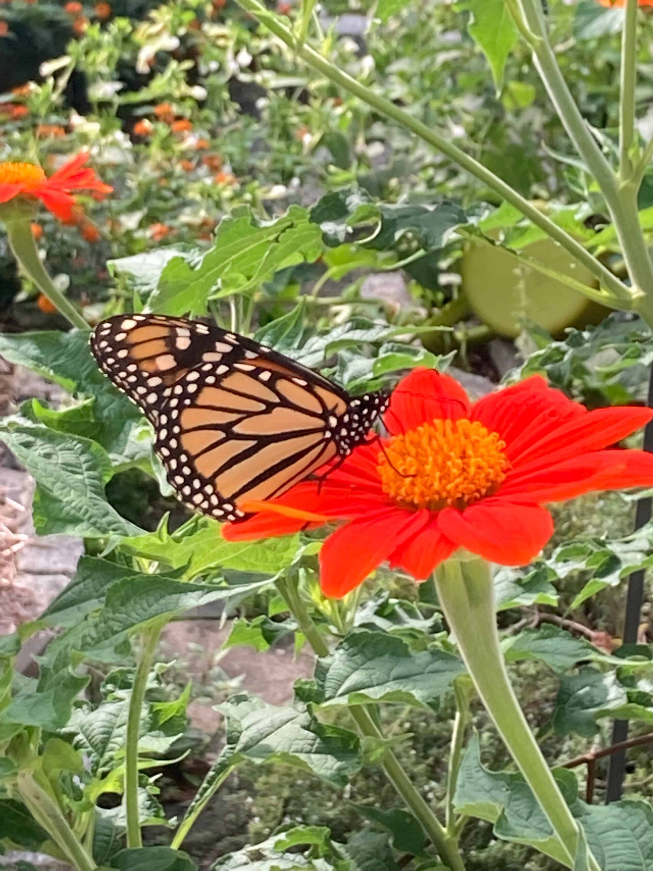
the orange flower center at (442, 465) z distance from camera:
12.0 inches
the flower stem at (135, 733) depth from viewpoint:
13.9 inches
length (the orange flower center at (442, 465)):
0.9 inches
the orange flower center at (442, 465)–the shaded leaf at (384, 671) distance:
2.7 inches
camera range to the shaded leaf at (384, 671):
14.0 inches
